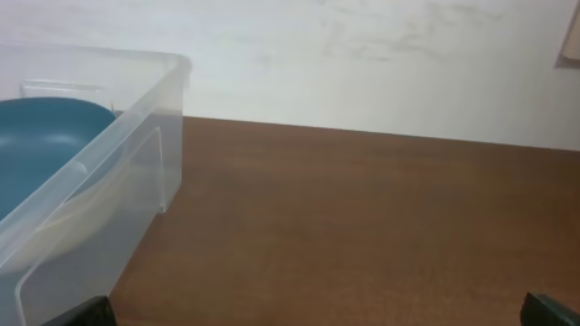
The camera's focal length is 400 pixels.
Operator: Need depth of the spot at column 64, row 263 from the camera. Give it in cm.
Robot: 23.3 centimetres
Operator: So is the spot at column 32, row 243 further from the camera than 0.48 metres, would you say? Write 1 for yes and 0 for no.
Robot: 0
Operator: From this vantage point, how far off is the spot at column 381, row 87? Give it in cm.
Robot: 58.6 centimetres
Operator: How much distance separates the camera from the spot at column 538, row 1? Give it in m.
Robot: 0.511 metres
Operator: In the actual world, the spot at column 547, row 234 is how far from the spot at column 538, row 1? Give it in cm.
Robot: 30.9 centimetres
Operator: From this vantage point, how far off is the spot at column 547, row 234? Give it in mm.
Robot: 410 millimetres
